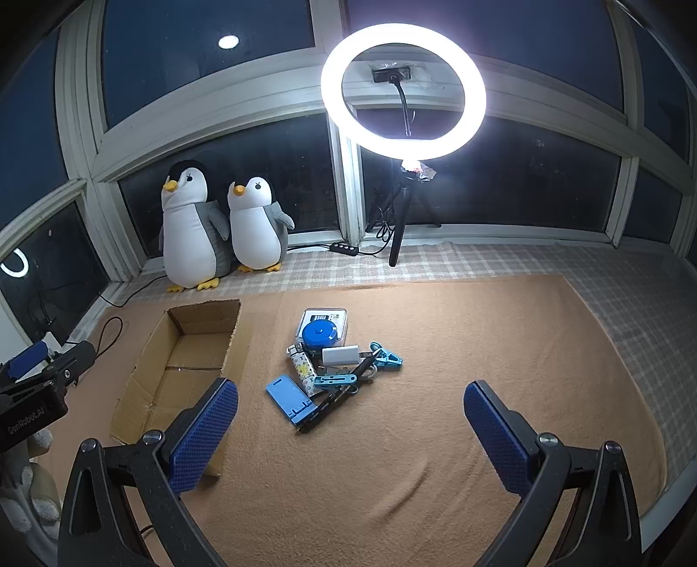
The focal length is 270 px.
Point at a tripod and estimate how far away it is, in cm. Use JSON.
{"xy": [404, 105], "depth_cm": 35.5}
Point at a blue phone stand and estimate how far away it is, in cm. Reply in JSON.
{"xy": [290, 399], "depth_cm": 32.7}
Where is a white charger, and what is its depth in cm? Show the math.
Pixel: (340, 356)
Edge pixels: (322, 358), (359, 355)
Size in pixels = sqrt((359 - 322)^2 + (358 - 355)^2) = 37 px
Real size: about 4.7 cm
Depth = focal length * real size / size in pixels = 270 * 4.7 / 37 = 34.3 cm
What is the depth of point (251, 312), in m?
0.477
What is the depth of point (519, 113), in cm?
39.9
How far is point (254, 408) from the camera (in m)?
0.324
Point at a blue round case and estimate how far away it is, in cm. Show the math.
Pixel: (320, 334)
Edge pixels: (301, 334), (337, 334)
Size in pixels = 337 - 301 = 36 px
Real size: about 5.1 cm
Depth = focal length * real size / size in pixels = 270 * 5.1 / 36 = 38.2 cm
